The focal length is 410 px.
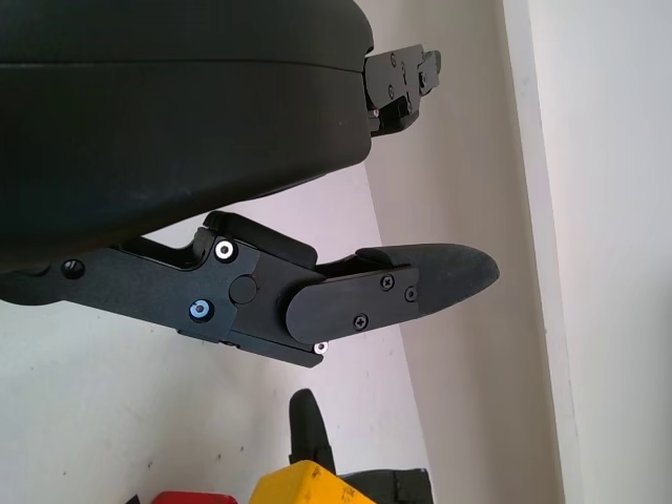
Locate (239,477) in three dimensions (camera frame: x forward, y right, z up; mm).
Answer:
(272, -63, -153)

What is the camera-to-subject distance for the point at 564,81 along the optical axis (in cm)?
47.6

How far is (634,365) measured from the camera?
554mm

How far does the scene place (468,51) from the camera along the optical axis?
495 millimetres

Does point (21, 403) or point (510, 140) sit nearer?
point (21, 403)

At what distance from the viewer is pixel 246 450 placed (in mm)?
283

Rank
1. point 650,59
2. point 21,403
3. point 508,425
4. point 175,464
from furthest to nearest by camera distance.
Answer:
point 508,425, point 650,59, point 175,464, point 21,403

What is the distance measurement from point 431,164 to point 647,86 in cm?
25.1

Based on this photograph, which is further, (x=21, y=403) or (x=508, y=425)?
(x=508, y=425)

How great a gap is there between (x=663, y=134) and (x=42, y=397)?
0.613m

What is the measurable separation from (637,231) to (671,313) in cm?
12.0

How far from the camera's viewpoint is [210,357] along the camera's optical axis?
0.870 feet

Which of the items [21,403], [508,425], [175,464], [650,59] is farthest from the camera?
[508,425]

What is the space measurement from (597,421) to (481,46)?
1.780 feet

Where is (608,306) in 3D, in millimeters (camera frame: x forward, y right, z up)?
(539, 361, -76)

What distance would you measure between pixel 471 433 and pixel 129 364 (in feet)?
2.003

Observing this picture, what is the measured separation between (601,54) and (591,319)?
0.330 metres

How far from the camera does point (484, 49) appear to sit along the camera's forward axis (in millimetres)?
488

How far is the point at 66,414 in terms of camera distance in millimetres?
173

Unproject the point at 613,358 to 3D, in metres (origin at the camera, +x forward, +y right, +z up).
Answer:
(0.558, 0.381, -0.151)

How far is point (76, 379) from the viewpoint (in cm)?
18.0

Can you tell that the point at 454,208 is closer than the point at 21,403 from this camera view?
No

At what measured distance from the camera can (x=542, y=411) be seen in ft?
2.005
